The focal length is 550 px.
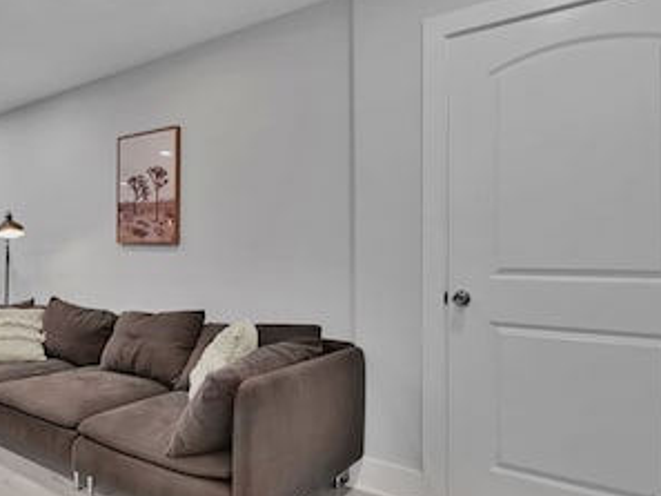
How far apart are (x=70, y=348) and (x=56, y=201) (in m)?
1.44

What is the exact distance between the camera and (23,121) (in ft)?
15.3

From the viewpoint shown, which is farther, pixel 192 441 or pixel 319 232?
pixel 319 232

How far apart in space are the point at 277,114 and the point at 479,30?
3.85ft

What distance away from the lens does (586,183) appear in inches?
88.2

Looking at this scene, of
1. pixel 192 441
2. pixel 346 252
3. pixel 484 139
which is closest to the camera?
pixel 192 441

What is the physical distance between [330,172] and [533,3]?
1.16m

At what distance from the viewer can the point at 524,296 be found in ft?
7.68

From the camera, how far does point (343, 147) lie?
2894mm

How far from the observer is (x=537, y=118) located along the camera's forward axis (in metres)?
2.32

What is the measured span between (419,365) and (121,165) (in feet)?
8.47

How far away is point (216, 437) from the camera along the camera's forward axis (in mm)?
2033

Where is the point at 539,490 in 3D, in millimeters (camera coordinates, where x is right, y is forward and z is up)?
(807, 2309, -965)

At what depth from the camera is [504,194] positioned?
2.39 metres

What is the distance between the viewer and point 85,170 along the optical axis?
4131 millimetres

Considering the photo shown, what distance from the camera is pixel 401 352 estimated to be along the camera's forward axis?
264cm

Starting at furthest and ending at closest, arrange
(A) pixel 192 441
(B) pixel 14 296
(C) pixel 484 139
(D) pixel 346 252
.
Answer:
(B) pixel 14 296 → (D) pixel 346 252 → (C) pixel 484 139 → (A) pixel 192 441

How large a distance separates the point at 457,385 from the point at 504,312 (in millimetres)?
386

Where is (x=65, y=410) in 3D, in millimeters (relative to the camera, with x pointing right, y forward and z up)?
(-1319, 2555, -806)

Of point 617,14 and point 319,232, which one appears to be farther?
point 319,232

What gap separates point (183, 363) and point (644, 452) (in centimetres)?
219

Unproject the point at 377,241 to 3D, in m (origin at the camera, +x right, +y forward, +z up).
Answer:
(0.20, 2.69, 0.03)
